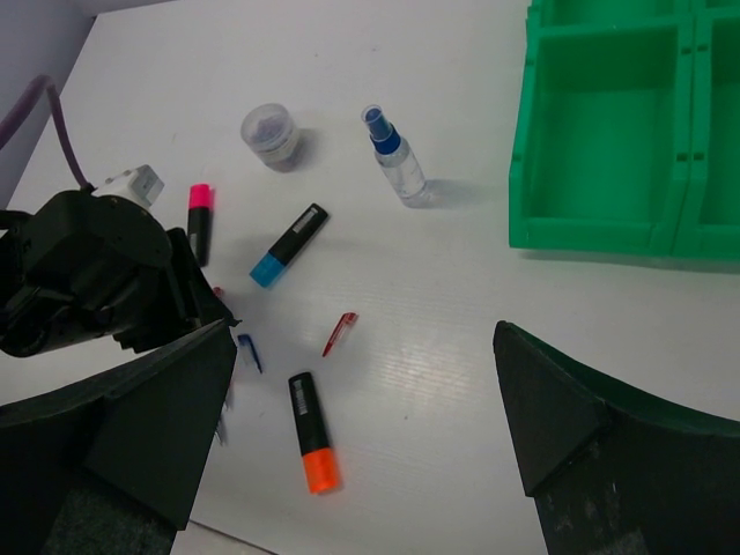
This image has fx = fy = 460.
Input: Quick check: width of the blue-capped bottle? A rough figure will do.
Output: approx. 3 centimetres
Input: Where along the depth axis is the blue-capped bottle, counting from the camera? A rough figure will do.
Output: approx. 38 centimetres
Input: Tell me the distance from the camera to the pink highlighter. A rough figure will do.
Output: approx. 55 centimetres
